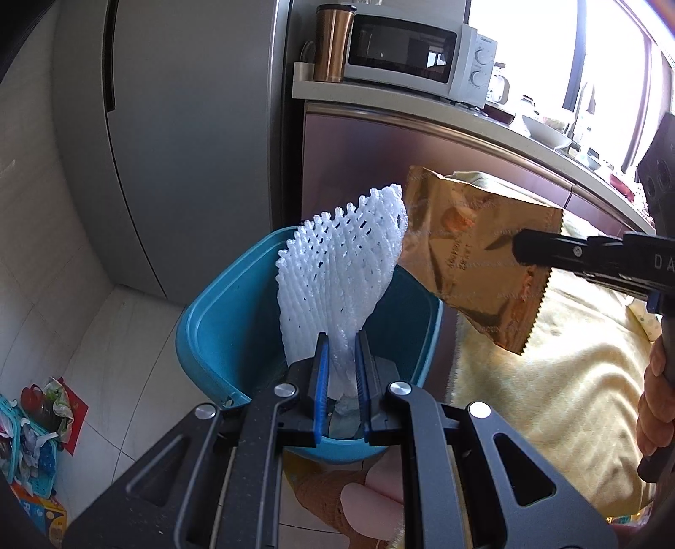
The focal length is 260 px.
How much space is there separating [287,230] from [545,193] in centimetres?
65.4

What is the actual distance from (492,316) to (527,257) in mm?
41

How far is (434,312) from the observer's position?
218 mm

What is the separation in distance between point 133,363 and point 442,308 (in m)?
1.084

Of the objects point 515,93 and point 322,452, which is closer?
point 322,452

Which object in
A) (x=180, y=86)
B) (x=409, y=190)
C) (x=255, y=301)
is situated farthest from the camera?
(x=180, y=86)

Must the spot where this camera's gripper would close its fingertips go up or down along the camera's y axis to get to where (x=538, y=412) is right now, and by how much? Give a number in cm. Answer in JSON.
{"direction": "down", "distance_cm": 4.5}

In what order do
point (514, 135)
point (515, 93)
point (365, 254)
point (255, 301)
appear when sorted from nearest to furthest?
point (365, 254), point (255, 301), point (514, 135), point (515, 93)

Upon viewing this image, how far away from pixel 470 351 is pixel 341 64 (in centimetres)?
60.0

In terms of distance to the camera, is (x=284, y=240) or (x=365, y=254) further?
(x=284, y=240)

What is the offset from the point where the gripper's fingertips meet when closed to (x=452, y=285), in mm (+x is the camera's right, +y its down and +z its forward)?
(69, -27, 18)

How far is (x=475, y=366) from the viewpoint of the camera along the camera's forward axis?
141mm

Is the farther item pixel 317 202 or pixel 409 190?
pixel 317 202

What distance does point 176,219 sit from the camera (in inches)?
24.16

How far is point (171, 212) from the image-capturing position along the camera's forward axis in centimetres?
59.7

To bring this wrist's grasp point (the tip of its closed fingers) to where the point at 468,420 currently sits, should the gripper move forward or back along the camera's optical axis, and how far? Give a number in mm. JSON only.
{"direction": "back", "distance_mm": 73}

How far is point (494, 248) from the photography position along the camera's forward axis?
0.131 m

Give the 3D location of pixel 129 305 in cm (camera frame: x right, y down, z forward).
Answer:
(-97.1, 15.0, 90.0)

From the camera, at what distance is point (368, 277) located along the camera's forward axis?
117 mm

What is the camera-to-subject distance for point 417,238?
6.24 inches

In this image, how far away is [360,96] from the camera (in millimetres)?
445

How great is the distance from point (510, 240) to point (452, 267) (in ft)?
0.132

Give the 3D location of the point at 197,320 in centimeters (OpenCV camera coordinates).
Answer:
(-11.7, 3.9, 18.9)

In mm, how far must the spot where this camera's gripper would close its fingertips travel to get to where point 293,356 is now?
33

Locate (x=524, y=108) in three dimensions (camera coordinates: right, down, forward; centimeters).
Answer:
(78.1, -69.8, 72.0)

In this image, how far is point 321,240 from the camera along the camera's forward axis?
14.2 cm

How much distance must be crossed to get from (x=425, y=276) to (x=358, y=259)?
60mm
